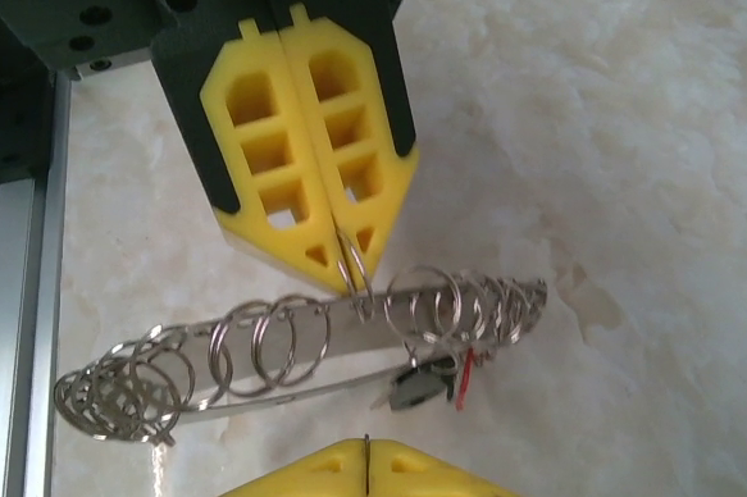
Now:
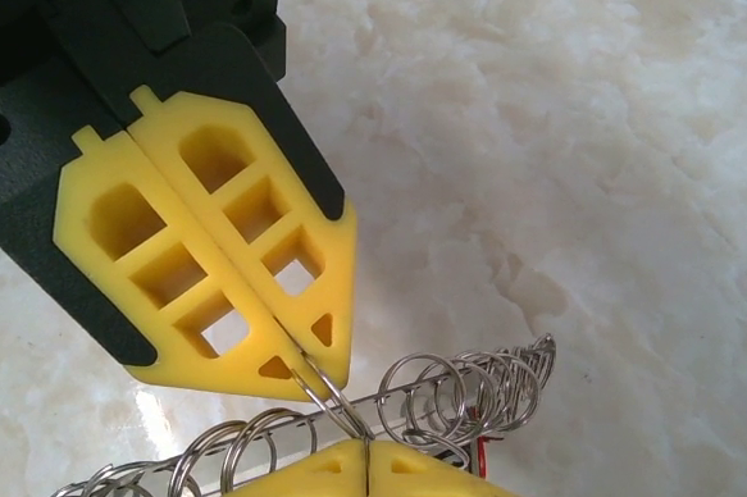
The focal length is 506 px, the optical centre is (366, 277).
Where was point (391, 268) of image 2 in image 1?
[463, 251]
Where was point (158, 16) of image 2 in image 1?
moved
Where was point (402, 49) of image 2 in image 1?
[511, 60]
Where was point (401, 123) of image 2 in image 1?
[497, 125]
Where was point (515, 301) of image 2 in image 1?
[573, 307]
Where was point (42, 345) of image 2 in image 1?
[128, 243]
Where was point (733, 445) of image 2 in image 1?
out of view
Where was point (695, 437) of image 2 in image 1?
[719, 468]
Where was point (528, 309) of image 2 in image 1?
[584, 317]
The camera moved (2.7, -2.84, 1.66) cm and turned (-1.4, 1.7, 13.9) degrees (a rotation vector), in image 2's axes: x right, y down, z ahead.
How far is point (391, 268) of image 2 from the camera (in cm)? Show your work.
In image 1: (463, 251)
Lens distortion: small
Corrected for the turn = (463, 251) rotated by (1.4, -1.7, -13.9) degrees = (437, 218)
Shift in y = 218 - 268 = -50 px
Pixels from centre = 218 - 277 = -59 px
Depth = (focal length * move down - pixels from centre * move ahead) / shift = (506 * (-2.84) - (-59) * 1.66) / (-50) = (-1437.04 - (-97.94)) / (-50) = -1339.1 / (-50) = 26.8 cm
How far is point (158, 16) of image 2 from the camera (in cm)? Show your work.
In image 1: it moved, so can't triangulate
Depth ≈ 8.3 cm
